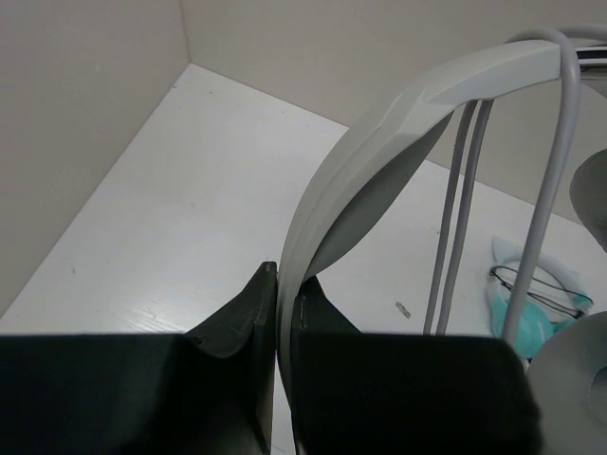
<question>Tell which is farther away: point column 38, row 356 or point column 538, row 136.</question>
<answer>point column 538, row 136</answer>
<question>Tell which is farther away: point column 136, row 124 or point column 24, row 158.</question>
<answer>point column 136, row 124</answer>
<question>Tell which is farther away: point column 50, row 237 or point column 454, row 137.</question>
<answer>point column 454, row 137</answer>
<question>What's the camera depth reading for point column 465, row 286 (cm)?</question>
<answer>64.3cm</answer>
<question>What distance separates point column 38, row 356 from point column 454, row 137 (cm)?</question>
<answer>72.1cm</answer>
<question>Based on this photo, what's the distance between point column 465, row 286 and point column 538, row 136 (cm)?</question>
<answer>27.4cm</answer>
<question>What is the distance between point column 50, row 237 and point column 24, row 158, measured point to point (cm)?</question>
<answer>14.6cm</answer>
